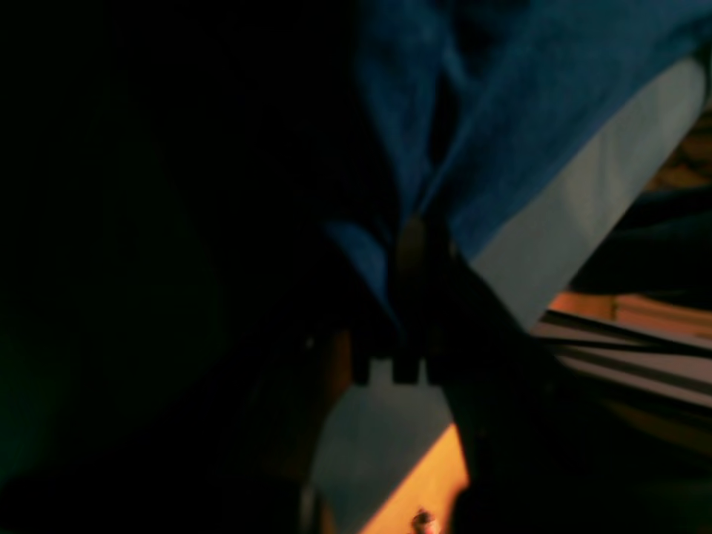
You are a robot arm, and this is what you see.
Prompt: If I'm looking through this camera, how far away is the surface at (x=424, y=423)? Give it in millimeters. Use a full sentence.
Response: Seen from the camera, the surface at (x=424, y=423) lies at a depth of 147 mm.

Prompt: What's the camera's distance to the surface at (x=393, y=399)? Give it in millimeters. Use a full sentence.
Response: From the viewpoint of this photo, the surface at (x=393, y=399) is 135 mm away.

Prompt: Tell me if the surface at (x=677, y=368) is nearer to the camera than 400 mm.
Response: Yes.

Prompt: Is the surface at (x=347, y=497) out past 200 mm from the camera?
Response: No.

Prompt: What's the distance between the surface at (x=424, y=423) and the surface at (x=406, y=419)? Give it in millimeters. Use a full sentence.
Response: Taking depth into account, the surface at (x=424, y=423) and the surface at (x=406, y=419) are 11 mm apart.

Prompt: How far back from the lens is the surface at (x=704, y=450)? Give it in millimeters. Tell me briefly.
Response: The scene depth at the surface at (x=704, y=450) is 215 mm.

